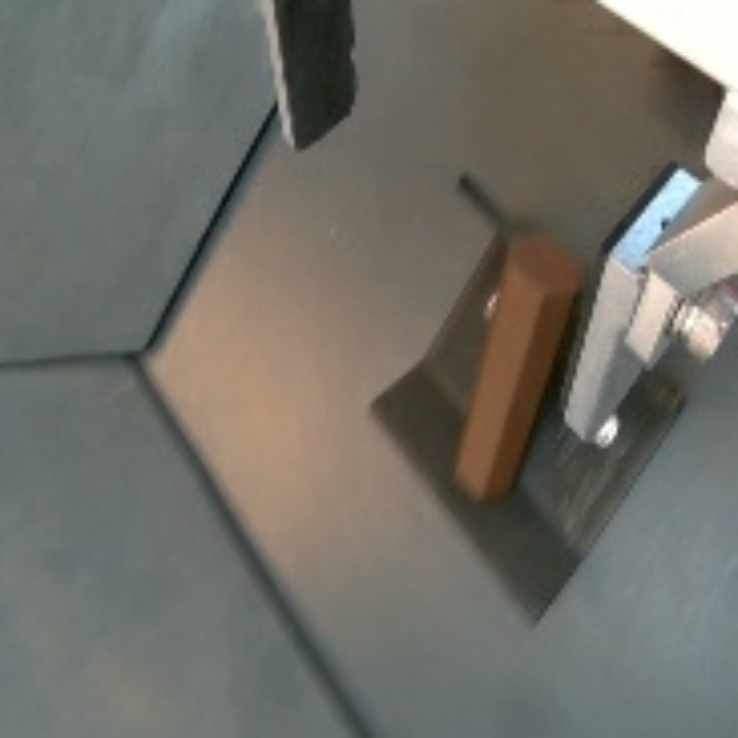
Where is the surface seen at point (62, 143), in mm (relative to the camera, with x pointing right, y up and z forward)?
(-197, 110, 417)

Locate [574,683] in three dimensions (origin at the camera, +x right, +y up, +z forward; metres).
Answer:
(0.106, -0.121, 0.317)

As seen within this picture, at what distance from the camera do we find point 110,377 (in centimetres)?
46.4

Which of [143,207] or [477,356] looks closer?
[477,356]

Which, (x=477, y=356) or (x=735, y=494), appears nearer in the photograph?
(x=735, y=494)

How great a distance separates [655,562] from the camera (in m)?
0.303

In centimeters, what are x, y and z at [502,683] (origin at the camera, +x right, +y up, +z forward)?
(7.2, -12.7, 33.5)

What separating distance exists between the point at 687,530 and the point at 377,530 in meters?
0.170

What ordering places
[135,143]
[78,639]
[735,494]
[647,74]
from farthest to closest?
[135,143]
[78,639]
[647,74]
[735,494]

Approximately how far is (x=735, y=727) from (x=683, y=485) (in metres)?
0.086

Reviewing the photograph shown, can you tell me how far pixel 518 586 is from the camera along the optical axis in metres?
0.299

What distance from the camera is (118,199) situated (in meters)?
0.431

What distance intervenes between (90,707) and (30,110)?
276mm

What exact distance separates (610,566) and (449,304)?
13.8 centimetres

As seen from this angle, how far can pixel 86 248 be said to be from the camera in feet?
1.440

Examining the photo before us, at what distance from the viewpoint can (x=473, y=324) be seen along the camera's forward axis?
1.139ft

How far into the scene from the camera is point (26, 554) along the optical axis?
1.305ft

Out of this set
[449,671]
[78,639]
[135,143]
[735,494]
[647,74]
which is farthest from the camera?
[135,143]

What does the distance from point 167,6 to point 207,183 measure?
3.35 inches

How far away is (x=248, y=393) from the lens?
1.397ft

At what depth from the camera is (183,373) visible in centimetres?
45.3

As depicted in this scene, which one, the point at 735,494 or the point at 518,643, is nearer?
the point at 735,494

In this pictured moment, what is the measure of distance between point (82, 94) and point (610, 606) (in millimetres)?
389
